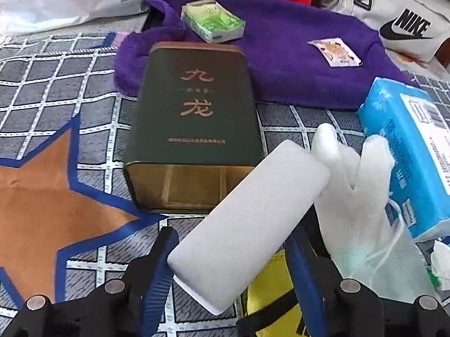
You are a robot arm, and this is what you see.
If the items were listed from top to bottom as they appear in the image, would the green packet seen at [213, 19] come after the white glove seen at [356, 193]? Format: JSON -> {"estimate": "no"}
If a waterline drawn on the image rose steadily from its bottom edge, which of the orange felt star seen at [30, 211] or the yellow pouch seen at [280, 309] would it reach first? Format: JSON -> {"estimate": "the yellow pouch"}
In a left-right mirrored copy of this photo, which side shows the orange felt star seen at [30, 211], left or right? Format: JSON -> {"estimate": "right"}
To touch the orange felt star seen at [30, 211] and then the green packet seen at [213, 19], should the gripper travel to the left or right? Format: JSON -> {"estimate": "right"}
If the yellow pouch seen at [280, 309] drifted to the right in the image and the white glove seen at [356, 193] didn't move, would the two get closer horizontally? Format: JSON -> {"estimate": "yes"}
If the white glove seen at [356, 193] gets towed away from the middle of the image, which side goes first, right or left? Format: JSON -> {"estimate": "right"}
